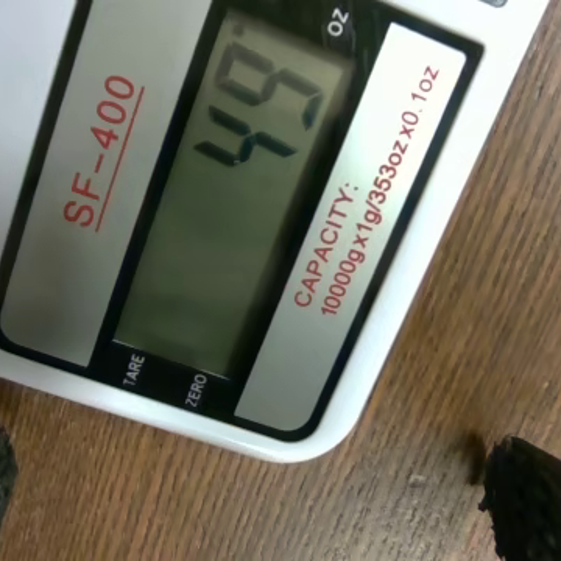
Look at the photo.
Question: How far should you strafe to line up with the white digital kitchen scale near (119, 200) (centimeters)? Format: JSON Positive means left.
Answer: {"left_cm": 2.0}

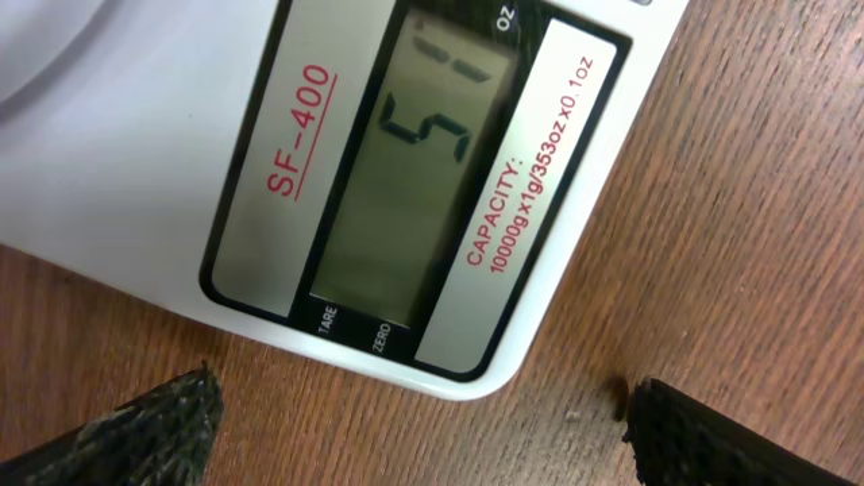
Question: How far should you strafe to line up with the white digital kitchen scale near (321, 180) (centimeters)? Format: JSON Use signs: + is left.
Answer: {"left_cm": 1.8}

